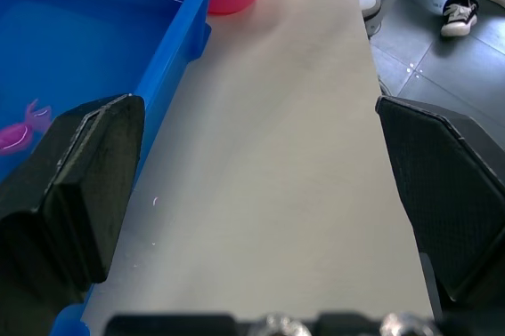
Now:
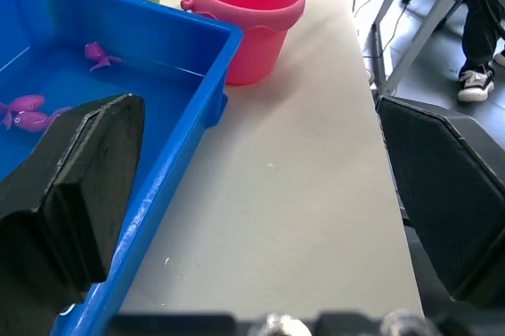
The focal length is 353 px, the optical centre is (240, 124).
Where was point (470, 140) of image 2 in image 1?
on the gripper
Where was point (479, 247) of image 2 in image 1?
on the gripper
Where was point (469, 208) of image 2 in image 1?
on the gripper
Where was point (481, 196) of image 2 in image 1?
on the gripper
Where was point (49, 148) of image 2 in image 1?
on the gripper
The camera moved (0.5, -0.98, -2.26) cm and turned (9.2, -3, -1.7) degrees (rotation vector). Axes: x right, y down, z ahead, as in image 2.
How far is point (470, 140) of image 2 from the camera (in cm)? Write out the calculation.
Match in image 1: it moves with the camera, so can't triangulate
Depth ≈ 6.8 cm
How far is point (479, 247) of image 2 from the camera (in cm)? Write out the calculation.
Match in image 1: it moves with the camera, so can't triangulate
Depth ≈ 6.2 cm
